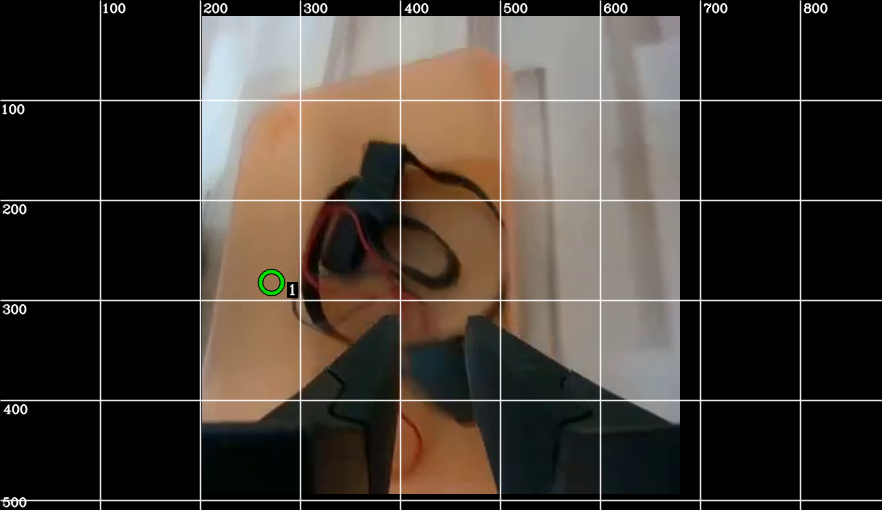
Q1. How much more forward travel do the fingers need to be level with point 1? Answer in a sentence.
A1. The axial distance from the jaws to point 1 is 0.101 metres.

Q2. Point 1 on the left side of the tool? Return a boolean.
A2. true

